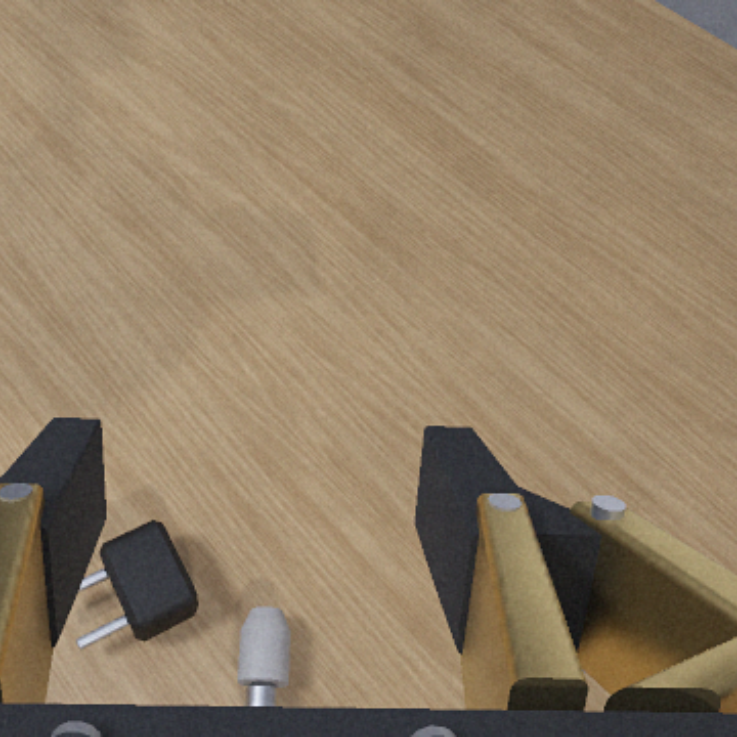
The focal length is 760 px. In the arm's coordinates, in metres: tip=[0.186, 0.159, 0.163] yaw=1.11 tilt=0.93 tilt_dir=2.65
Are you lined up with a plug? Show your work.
Plug: at (265, 656)
Where the gripper would land, going straight down: (238, 659)
Error right in the picture: about 0.009 m
Error up in the picture: about -0.002 m
Picture right, in the arm's axes = (cos(yaw), sin(yaw)) = (cos(1.11), sin(1.11)) = (0.445, 0.896)
Picture up, in the arm's axes = (-sin(yaw), cos(yaw)) = (-0.896, 0.445)
Move = error right * picture right + error up * picture up = 0.009 * (0.445, 0.896) + (-0.002) * (-0.896, 0.445) = (0.006, 0.007) m
Target = tip + move = (0.186, 0.159) + (0.006, 0.007) = (0.192, 0.166) m
Length of the move = sqrt(0.006^2 + 0.007^2) = 0.009 m
Lined up (within 0.02 m)? 0.009 < 0.02, so yes
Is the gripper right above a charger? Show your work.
Charger: at (144, 584)
Where the gripper would land, going straight down: (238, 659)
Error right in the picture: about -0.034 m
Error up in the picture: about 0.019 m
Picture right, in the arm's axes = (cos(yaw), sin(yaw)) = (cos(1.11), sin(1.11)) = (0.445, 0.896)
Picture up, in the arm's axes = (-sin(yaw), cos(yaw)) = (-0.896, 0.445)
Move = error right * picture right + error up * picture up = -0.034 * (0.445, 0.896) + 0.019 * (-0.896, 0.445) = (-0.032, -0.022) m
Target = tip + move = (0.186, 0.159) + (-0.032, -0.022) = (0.154, 0.137) m
Length of the move = sqrt((-0.032)^2 + (-0.022)^2) = 0.039 m
Lined up (within 0.02 m)? 0.039 >= 0.02, so no
